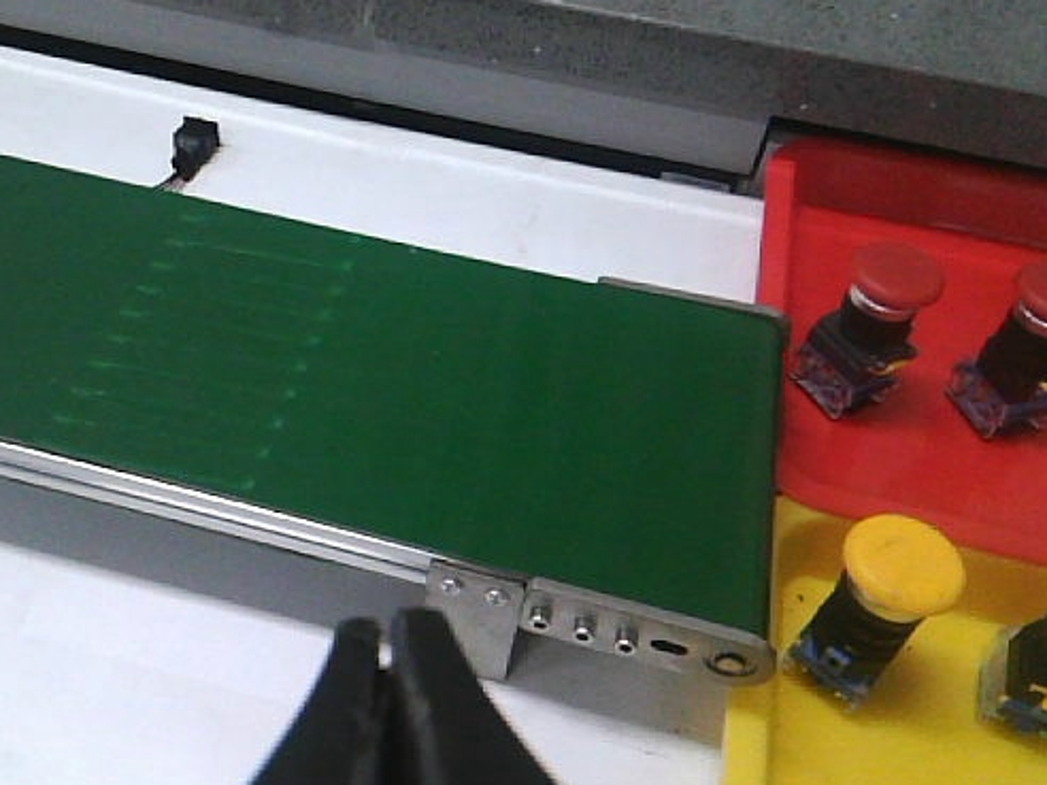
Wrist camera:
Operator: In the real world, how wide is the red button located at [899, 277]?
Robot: Roughly 35 mm.
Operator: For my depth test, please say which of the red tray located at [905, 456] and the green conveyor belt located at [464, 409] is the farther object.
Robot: The red tray.
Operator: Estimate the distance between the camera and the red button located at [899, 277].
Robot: Roughly 429 mm.
